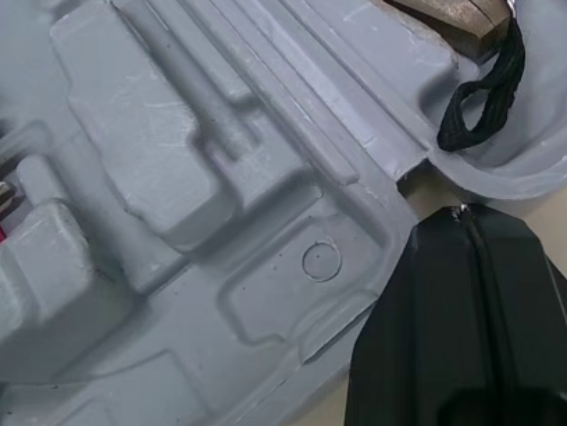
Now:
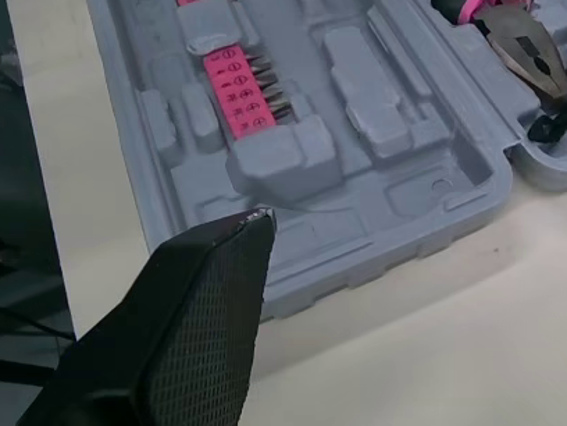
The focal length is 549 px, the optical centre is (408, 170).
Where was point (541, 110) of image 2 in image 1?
[461, 67]
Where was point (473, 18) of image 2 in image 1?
out of view
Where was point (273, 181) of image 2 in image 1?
out of view
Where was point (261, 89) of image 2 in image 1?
out of view
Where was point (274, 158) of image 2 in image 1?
out of view
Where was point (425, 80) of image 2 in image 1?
[236, 71]
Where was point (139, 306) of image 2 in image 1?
on the gripper
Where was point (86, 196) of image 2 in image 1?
out of view
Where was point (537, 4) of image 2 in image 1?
out of view
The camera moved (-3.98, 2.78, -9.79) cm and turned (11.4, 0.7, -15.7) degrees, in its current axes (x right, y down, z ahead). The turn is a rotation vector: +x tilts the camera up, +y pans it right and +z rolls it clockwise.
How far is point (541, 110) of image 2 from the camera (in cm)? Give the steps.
Match in image 1: (461, 67)
Lens distortion: small
With the camera's turn undone = (461, 67) rotated by (-11.4, -0.7, 15.7) degrees = (464, 193)
Parallax in y = 193 - 110 = 83 px
Pixels from centre = 193 - 170 = 23 px
Depth = (focal length × move down - pixels from centre × move ahead) / parallax = (549 × 2.78 - 23 × (-9.79)) / 83 = (1526.22 - (-225.17)) / 83 = 1751.39 / 83 = 21.1 cm
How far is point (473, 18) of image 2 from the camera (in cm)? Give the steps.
Match in image 1: out of view, so can't triangulate
Depth ≈ 23.6 cm
